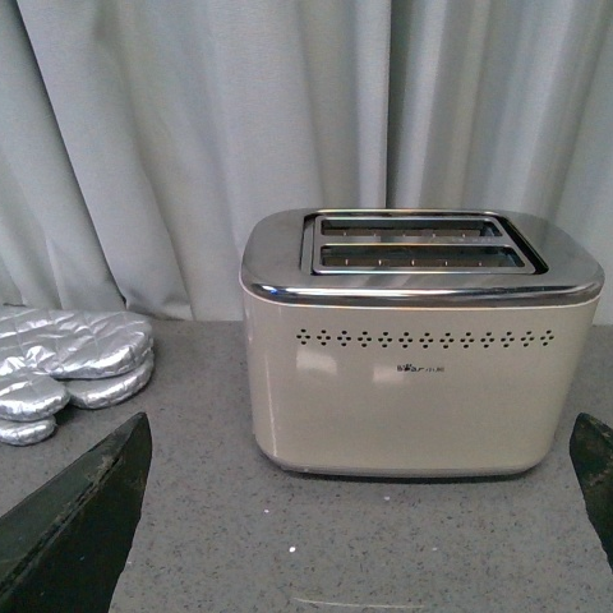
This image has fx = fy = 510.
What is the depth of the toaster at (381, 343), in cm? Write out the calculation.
Real span ~ 23.0 cm
Opposite edges: (247, 343), (584, 343)
Apparent span = 584 - 247 = 337 px
Depth = focal length * real span / apparent span = 510 * 23.0 / 337 = 34.8 cm
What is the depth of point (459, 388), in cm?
35.2
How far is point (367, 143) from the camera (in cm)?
51.8
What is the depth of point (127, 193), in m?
0.528
